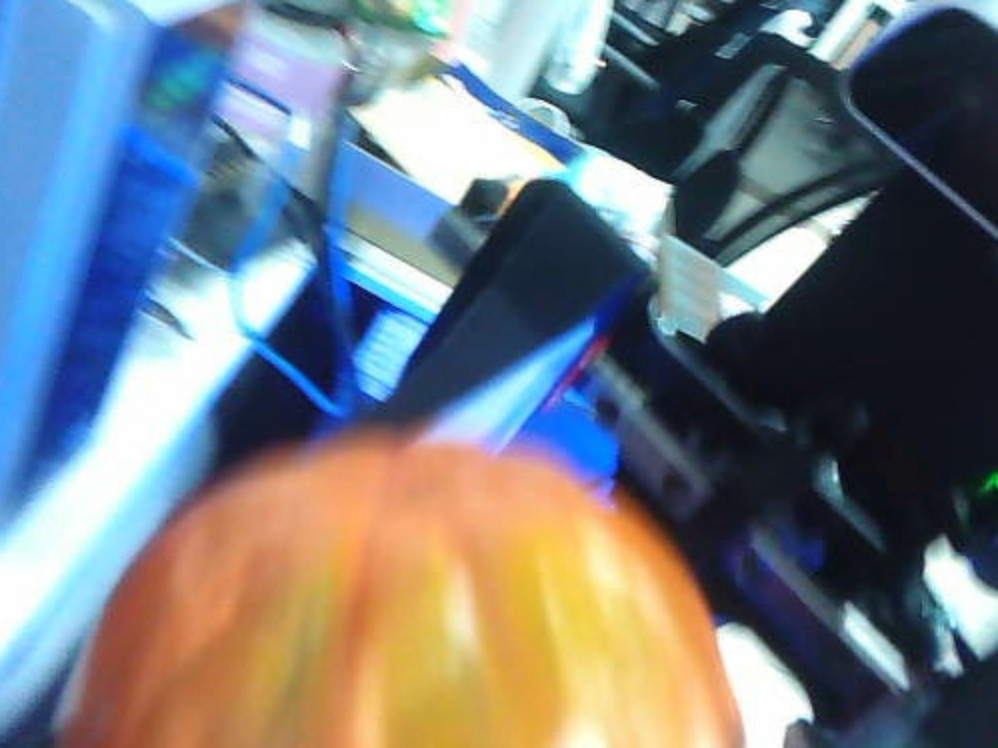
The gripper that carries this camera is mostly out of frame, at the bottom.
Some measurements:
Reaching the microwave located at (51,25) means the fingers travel 11.8 cm left, 4.1 cm up and 19.1 cm forward.
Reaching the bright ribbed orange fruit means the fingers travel 0.4 cm right, 1.2 cm up and 0.4 cm back.
